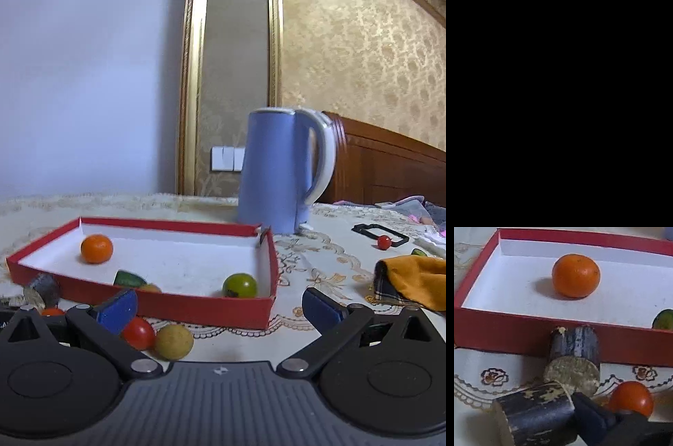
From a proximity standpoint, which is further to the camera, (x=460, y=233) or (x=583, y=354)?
(x=460, y=233)

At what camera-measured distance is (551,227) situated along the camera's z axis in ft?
1.537

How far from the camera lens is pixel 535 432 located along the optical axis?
0.405 feet

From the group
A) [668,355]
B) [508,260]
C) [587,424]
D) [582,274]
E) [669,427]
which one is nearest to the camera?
[669,427]

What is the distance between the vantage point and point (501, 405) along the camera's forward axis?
0.130m

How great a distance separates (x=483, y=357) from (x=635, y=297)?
16.5 cm

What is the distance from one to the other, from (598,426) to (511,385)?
89 mm

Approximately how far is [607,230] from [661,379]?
34.1 cm

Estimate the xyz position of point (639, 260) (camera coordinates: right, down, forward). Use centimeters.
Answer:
(9.6, -9.0, 35.5)

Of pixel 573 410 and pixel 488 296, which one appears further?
pixel 488 296

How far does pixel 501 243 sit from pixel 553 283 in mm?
113

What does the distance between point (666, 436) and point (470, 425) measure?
11.0 cm

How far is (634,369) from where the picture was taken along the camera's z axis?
0.212 m

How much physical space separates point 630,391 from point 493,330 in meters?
0.097

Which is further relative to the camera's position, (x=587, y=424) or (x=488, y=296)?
(x=488, y=296)

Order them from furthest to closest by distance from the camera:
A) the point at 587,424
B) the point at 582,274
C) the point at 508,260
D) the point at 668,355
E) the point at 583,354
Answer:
the point at 508,260 → the point at 582,274 → the point at 668,355 → the point at 583,354 → the point at 587,424

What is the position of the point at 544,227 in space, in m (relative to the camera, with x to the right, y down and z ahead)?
(-0.026, -0.174, 0.462)

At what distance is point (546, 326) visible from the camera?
19.0 cm

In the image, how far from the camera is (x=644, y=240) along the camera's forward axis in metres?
0.348

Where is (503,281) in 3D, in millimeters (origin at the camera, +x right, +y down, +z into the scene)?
(-60, -56, 296)

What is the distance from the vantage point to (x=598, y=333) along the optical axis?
193mm

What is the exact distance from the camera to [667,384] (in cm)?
20.2

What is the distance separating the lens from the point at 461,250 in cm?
36.0
